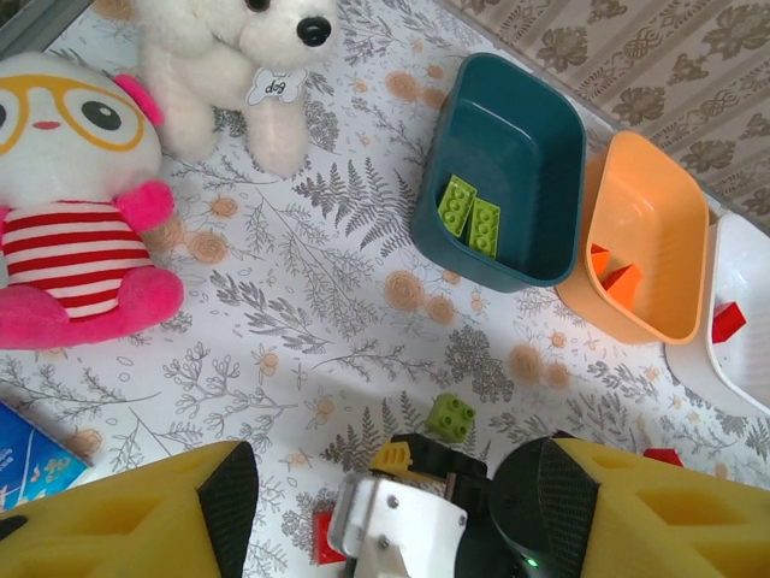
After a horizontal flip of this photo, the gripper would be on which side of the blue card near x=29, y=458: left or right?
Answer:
left
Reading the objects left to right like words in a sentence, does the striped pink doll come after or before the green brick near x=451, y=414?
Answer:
before
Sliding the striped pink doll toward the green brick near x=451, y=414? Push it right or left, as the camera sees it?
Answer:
right
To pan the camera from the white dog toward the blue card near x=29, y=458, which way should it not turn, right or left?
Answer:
right
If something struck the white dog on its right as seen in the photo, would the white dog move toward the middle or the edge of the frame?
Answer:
the edge
